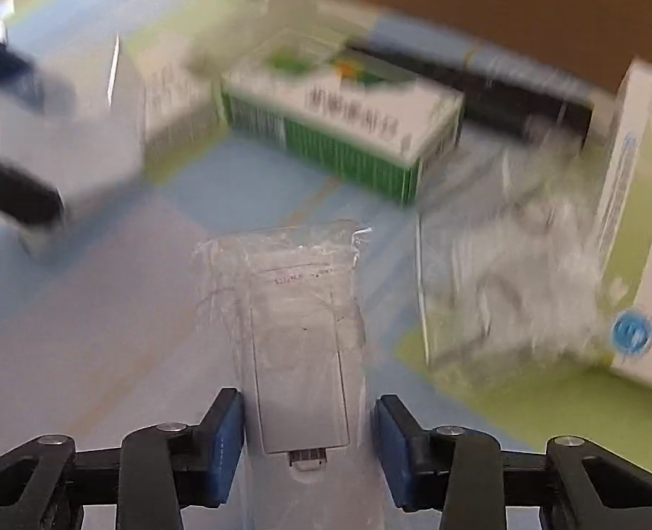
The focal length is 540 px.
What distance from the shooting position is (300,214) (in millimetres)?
239

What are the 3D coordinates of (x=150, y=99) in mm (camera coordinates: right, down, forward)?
(-86, -82, 250)

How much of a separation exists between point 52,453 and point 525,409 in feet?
0.516

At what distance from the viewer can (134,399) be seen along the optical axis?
0.194 metres

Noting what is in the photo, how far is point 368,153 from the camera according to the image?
0.731 ft

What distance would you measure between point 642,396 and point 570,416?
0.105ft

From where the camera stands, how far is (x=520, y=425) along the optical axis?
0.178 metres

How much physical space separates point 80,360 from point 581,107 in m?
0.264

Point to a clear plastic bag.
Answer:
(298, 355)

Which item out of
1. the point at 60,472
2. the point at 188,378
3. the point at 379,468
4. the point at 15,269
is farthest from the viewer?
the point at 15,269

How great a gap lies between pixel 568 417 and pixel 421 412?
5.5 cm

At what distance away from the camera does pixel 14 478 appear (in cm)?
7.3

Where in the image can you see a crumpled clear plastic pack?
[509,267]

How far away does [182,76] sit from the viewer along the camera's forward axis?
257mm

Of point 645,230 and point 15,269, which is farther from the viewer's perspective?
point 15,269

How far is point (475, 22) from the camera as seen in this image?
0.291 meters

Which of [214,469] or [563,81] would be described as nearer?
[214,469]

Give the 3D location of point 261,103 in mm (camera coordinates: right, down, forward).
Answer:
(-30, -75, 242)

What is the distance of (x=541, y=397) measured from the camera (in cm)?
18.3
